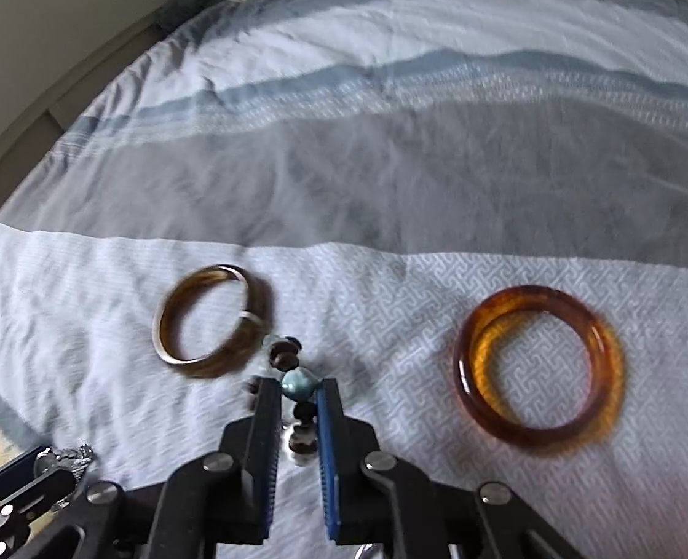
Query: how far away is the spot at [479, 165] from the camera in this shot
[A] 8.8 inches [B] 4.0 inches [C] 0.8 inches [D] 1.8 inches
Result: [A] 8.8 inches
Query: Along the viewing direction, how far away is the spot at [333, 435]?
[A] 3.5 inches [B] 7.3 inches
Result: [A] 3.5 inches
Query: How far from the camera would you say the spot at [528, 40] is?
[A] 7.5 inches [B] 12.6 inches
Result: [B] 12.6 inches
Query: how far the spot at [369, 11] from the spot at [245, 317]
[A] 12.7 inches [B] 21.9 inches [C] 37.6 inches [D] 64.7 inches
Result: [B] 21.9 inches
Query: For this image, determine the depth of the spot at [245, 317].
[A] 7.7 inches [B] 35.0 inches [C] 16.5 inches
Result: [A] 7.7 inches
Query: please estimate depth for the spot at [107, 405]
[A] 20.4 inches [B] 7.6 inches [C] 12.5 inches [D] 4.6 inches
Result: [B] 7.6 inches
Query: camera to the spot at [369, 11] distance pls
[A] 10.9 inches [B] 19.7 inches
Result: [B] 19.7 inches
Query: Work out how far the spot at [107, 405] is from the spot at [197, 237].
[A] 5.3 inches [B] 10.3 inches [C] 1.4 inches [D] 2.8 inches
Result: [A] 5.3 inches
